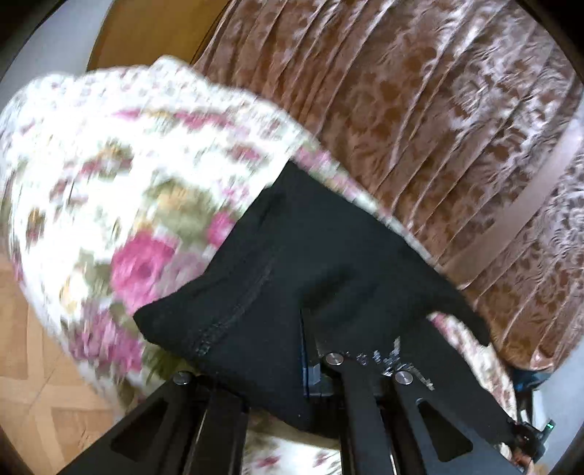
the depth at the spot at pixel column 261, row 118? [m] Reply in plain English. -> It's about 0.473 meters away.
Tell me how far it is between the spot at pixel column 375, row 206 and the spot at pixel column 138, row 395. [m] Reply in plain English. -> 0.582 meters
Where along the depth axis is the spot at pixel column 315, row 372, counting from the camera? [m] Reply in plain English. -> Depth: 0.075 meters.
Which is the more distant of the spot at pixel column 375, row 206 and the spot at pixel column 238, row 122? Reply in plain English. -> Farther: the spot at pixel column 375, row 206
From this vantage point, how far off is the spot at pixel column 425, row 400? [m] Reply in plain English. -> 0.053 meters, roughly.
